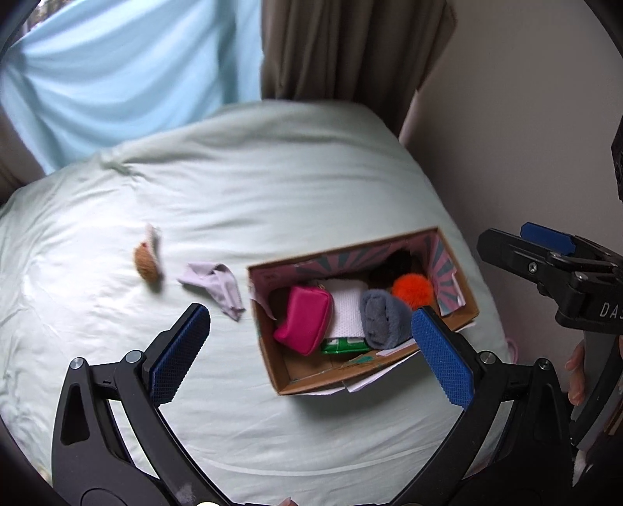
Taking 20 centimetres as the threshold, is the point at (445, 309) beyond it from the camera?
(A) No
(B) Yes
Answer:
B
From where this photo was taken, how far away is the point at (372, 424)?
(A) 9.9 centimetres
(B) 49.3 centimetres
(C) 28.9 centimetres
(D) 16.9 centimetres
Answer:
C
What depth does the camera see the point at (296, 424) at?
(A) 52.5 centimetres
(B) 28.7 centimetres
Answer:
B
